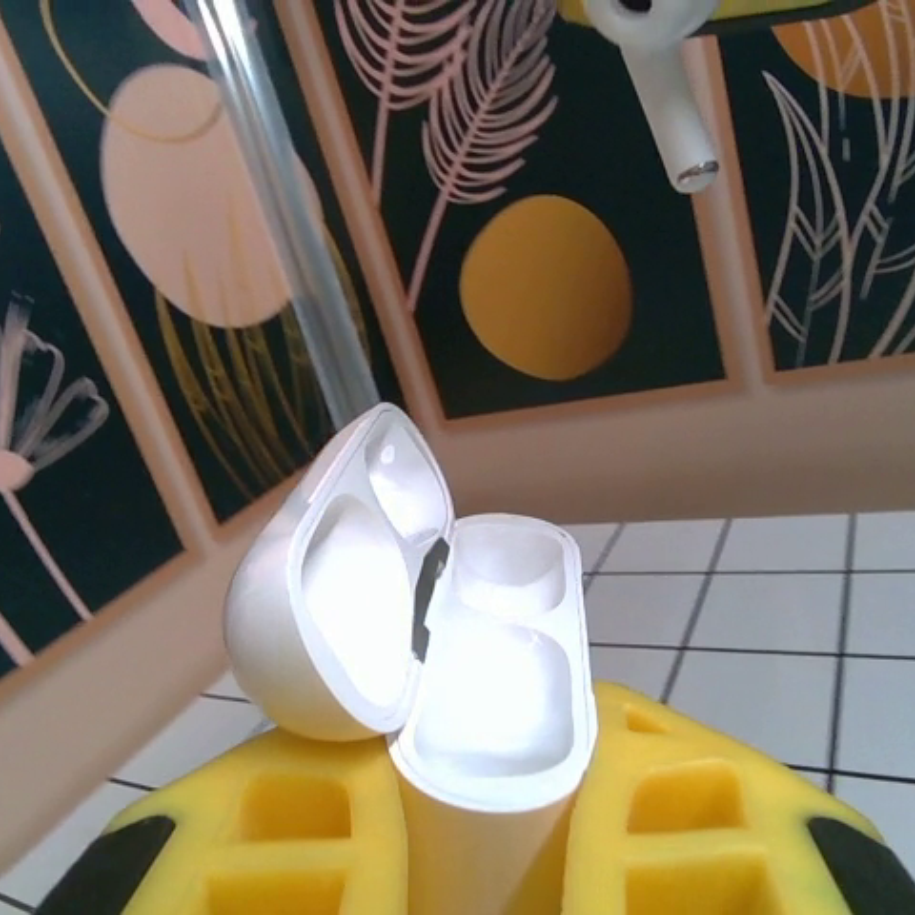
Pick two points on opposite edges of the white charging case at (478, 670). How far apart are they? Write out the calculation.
True size ≈ 3.8 cm
Edges: (273, 519), (591, 753)
Apparent size = √((591 − 273)² + (753 − 519)²) = 395 px
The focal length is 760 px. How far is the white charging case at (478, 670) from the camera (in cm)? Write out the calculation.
Depth = focal length × true size ÷ apparent size = 760 × 3.8 ÷ 395 = 7.3 cm
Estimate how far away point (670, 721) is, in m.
0.08
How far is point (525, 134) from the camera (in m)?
0.69
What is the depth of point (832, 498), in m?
0.69
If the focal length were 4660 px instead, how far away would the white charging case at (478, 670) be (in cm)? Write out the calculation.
Depth = focal length × true size ÷ apparent size = 4660 × 3.8 ÷ 395 = 44.8 cm
